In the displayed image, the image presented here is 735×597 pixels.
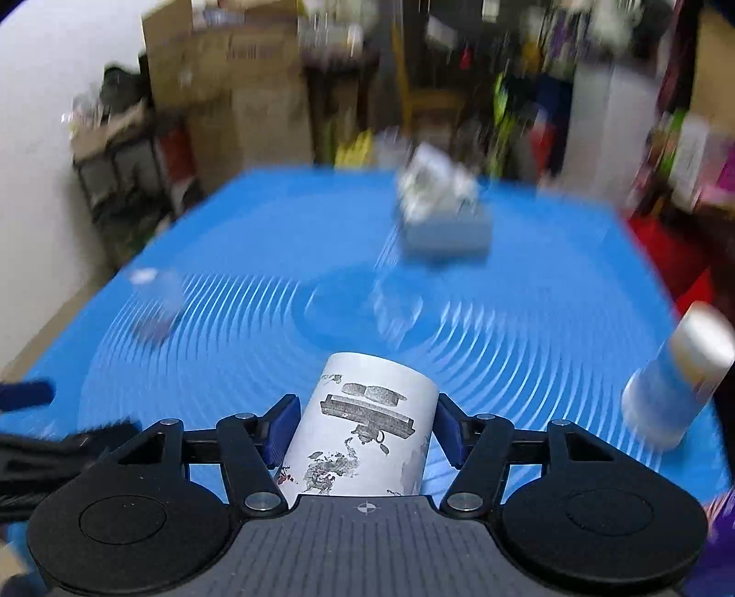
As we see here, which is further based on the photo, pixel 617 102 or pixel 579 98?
pixel 579 98

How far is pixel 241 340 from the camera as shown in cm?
26.4

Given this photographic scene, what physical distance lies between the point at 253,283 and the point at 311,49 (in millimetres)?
1157

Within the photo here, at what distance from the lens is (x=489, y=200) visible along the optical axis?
0.442 metres

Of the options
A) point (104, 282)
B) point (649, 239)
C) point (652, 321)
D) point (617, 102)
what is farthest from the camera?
point (104, 282)

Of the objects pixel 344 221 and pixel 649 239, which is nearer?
pixel 344 221

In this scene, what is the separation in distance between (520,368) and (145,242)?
3.786 feet

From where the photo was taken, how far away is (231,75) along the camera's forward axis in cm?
72.5

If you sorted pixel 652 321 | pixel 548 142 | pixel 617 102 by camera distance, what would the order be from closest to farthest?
pixel 652 321, pixel 617 102, pixel 548 142

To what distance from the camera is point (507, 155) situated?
0.828 metres

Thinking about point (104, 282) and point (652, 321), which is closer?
point (652, 321)

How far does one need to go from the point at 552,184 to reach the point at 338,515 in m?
2.121

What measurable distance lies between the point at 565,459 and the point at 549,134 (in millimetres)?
2093

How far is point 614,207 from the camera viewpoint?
106.7 centimetres

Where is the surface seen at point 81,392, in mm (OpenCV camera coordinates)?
(-255, 62, 223)

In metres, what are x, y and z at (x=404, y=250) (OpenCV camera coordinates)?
(0.038, -0.074, 0.348)

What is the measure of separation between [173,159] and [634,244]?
4.064 feet

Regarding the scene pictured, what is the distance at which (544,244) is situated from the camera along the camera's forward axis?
0.356 m

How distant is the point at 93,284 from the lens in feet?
3.430

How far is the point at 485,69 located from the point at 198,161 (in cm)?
118.2

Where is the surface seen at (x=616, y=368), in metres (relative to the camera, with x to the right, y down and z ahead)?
(0.200, 0.037, 0.221)

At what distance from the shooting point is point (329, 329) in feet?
0.884

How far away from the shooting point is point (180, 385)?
231 millimetres
